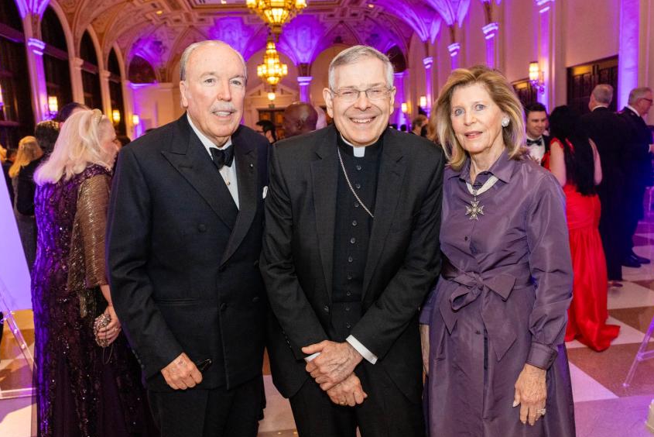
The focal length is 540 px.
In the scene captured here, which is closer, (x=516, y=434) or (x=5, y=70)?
(x=516, y=434)

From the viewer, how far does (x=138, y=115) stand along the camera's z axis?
24.5 m

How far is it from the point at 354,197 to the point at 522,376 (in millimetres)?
825

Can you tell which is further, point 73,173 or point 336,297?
point 73,173

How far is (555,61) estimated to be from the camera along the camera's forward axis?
37.1 feet

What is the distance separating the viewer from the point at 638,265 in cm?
602

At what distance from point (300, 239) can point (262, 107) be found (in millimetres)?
24452

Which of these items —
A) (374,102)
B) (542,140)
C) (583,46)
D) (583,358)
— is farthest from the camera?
(583,46)

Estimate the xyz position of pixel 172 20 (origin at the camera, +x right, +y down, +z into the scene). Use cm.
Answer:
(-597, -762, 2085)

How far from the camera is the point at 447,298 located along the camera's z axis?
1936mm

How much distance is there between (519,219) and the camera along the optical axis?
1.82m

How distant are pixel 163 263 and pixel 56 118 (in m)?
2.32

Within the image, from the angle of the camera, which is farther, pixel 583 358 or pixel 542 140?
pixel 542 140

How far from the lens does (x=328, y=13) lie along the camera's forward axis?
20.7 meters

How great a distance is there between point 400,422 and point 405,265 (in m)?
0.55

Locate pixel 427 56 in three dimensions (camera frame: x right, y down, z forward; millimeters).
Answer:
(3788, -6102, 20336)

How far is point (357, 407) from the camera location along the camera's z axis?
1890mm

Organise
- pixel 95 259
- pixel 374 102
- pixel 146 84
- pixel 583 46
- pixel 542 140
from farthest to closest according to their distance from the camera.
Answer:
pixel 146 84 > pixel 583 46 > pixel 542 140 > pixel 95 259 > pixel 374 102

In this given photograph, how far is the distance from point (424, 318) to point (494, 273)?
0.35m

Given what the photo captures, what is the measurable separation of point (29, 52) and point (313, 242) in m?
14.8

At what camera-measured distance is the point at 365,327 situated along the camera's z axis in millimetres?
1788

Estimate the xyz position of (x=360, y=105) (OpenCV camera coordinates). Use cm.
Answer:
(11, -37, 175)

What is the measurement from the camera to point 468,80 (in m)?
1.88
